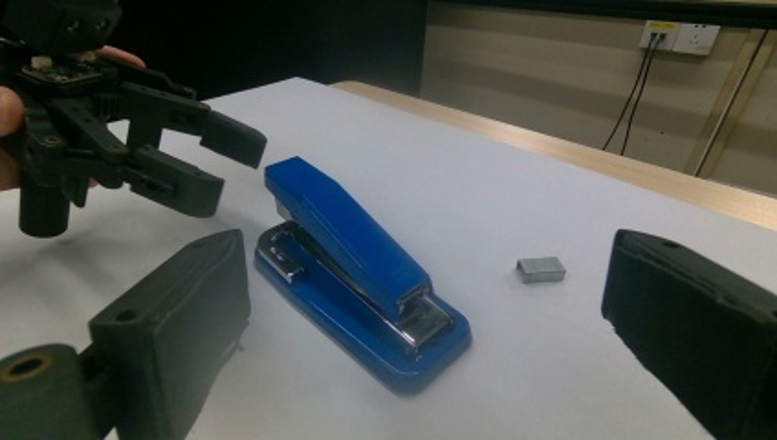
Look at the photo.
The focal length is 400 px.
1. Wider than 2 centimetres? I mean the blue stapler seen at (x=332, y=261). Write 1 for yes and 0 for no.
1
